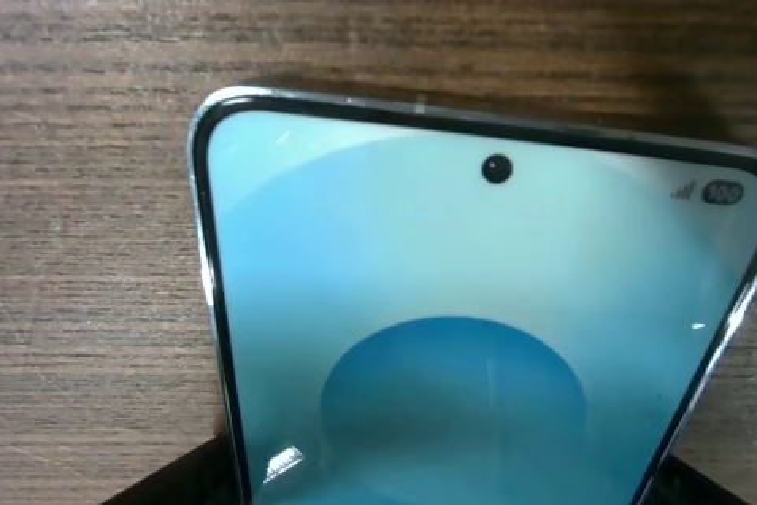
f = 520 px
**Question:** Please estimate the fingertips' distance from the phone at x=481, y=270. Reply in plain English.
**Answer:** That's about 47 mm.

